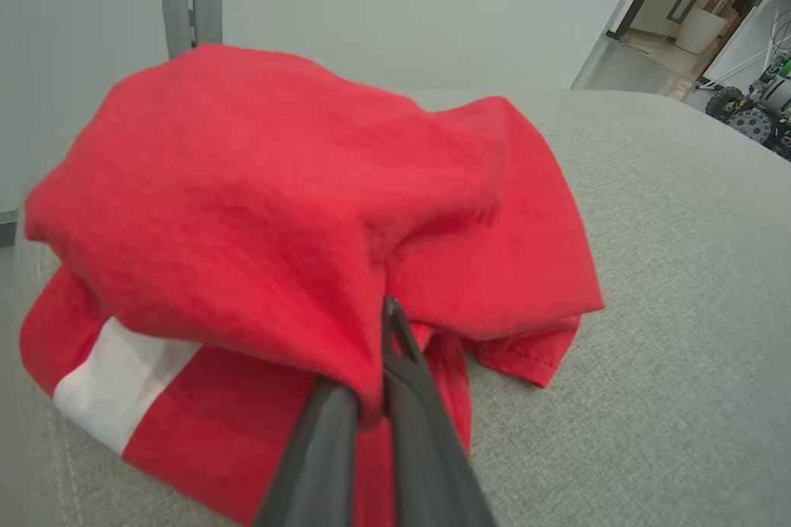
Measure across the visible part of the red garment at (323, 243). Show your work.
Actual size ≈ 16.1 cm
Endpoints: (146, 471), (426, 112)
Apparent size = √((426 − 146)² + (471 − 112)²) = 455 px
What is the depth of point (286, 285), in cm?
8.8
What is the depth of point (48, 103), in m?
0.481
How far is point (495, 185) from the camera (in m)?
0.137
